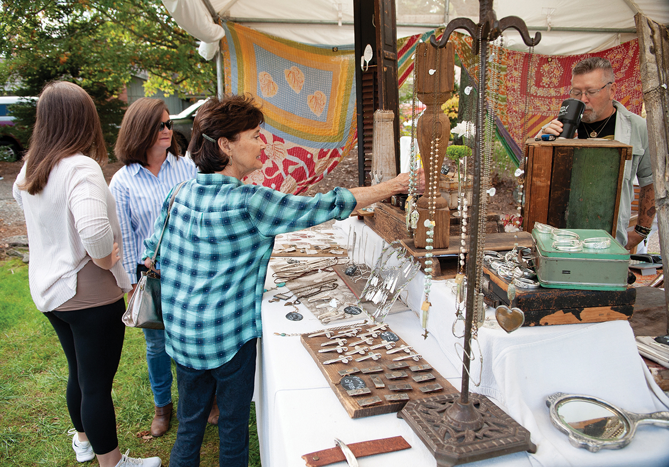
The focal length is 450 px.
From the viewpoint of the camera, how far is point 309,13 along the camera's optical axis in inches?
169

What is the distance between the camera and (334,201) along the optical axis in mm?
1523

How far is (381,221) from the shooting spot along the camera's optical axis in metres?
2.29

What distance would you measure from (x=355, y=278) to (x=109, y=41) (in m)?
7.03

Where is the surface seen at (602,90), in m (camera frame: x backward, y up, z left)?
(-2.30, 0.74, -1.38)

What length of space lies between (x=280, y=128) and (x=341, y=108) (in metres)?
0.68

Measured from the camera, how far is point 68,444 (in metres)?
2.45

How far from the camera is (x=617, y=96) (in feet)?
15.8

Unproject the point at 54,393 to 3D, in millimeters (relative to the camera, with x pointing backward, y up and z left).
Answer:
(-2939, -1053, 1840)

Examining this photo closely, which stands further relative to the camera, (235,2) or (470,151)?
(235,2)

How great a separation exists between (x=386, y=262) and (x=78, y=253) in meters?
1.29

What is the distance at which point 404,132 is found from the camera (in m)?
7.26

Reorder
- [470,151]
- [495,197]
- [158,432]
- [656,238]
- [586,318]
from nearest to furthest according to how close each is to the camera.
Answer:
[586,318] → [470,151] → [158,432] → [656,238] → [495,197]

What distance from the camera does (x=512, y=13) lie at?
176 inches

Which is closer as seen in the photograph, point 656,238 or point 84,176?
point 84,176

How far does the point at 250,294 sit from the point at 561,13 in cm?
447

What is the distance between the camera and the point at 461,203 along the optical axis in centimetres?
177

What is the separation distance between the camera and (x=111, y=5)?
20.7 feet

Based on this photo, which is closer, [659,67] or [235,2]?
[659,67]

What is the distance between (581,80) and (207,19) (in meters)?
2.88

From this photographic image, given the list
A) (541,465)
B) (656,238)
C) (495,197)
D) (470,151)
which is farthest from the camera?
(495,197)

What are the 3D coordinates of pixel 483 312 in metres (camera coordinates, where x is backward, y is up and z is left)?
(-1.16, -0.21, -0.39)

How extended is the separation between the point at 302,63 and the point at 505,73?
7.38ft
